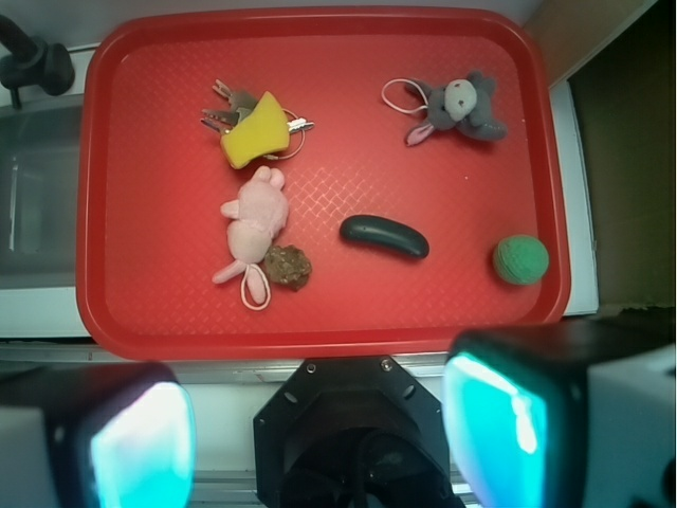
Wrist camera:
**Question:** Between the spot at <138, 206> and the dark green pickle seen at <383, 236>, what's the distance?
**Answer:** The spot at <138, 206> and the dark green pickle seen at <383, 236> sit about 21.5 centimeters from each other.

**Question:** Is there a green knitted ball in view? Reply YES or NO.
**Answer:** YES

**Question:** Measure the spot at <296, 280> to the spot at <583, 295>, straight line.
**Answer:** From the spot at <296, 280> to the spot at <583, 295> it is 26.1 centimeters.

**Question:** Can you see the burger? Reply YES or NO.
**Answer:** NO

